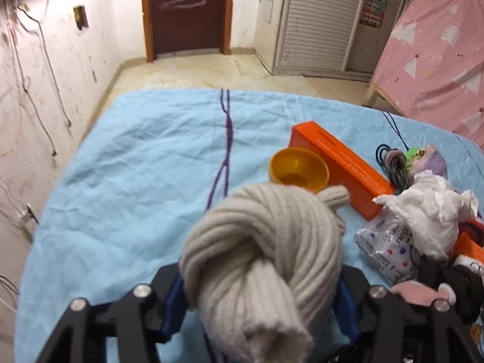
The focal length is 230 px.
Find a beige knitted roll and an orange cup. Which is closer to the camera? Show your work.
Beige knitted roll: at (256, 255), depth ≈ 8.2 cm
Orange cup: at (300, 174), depth ≈ 16.0 cm
Depths: 8.2 < 16.0
Closer to the camera: beige knitted roll
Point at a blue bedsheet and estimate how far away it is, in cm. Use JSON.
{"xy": [135, 179], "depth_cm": 15.7}
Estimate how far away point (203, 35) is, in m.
1.972
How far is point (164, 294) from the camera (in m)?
0.074
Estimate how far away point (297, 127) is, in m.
0.178
